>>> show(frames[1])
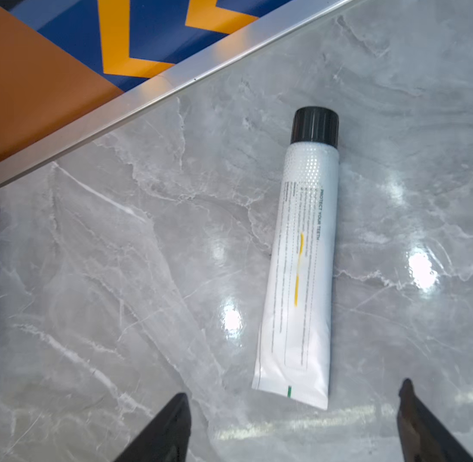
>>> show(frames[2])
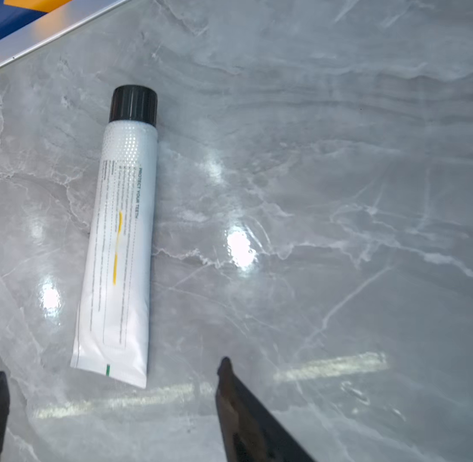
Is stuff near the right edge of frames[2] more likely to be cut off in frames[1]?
yes
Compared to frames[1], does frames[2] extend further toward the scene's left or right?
right
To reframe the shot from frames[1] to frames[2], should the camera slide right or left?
right
